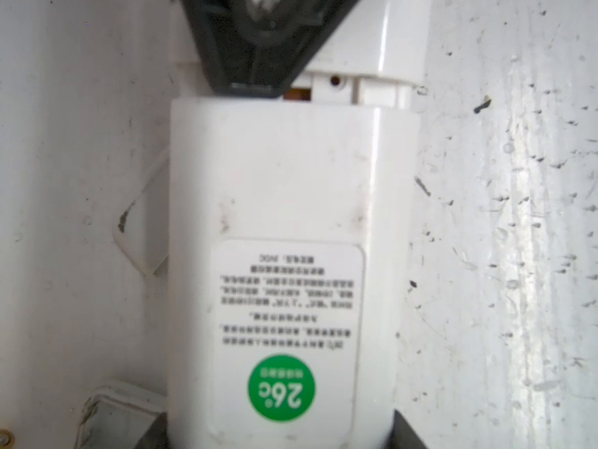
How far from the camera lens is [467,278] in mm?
130

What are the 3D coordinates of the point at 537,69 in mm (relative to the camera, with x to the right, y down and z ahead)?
(83, -51, 129)

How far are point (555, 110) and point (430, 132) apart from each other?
42 millimetres

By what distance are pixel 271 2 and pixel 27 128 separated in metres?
0.140

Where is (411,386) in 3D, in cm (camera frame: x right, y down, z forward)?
(4.0, 5.5, 13.0)

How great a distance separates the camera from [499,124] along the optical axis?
13.0 cm

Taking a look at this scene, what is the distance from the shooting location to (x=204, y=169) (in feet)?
0.238

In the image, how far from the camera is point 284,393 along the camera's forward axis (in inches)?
3.06

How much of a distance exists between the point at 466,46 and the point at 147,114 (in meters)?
0.125

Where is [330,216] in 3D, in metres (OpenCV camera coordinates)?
(0.006, -0.002, 0.075)

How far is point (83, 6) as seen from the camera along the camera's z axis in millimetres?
145

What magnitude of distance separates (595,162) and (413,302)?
2.96 inches

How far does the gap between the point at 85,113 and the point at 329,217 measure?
0.416 ft

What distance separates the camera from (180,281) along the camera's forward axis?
0.077 metres

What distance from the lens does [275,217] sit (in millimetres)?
74

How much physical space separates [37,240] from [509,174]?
189 millimetres

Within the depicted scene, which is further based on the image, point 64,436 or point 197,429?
point 64,436

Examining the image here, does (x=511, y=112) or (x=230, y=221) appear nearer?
(x=230, y=221)

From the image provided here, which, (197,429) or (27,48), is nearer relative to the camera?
(197,429)

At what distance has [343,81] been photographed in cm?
7.4

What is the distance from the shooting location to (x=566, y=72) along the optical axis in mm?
129
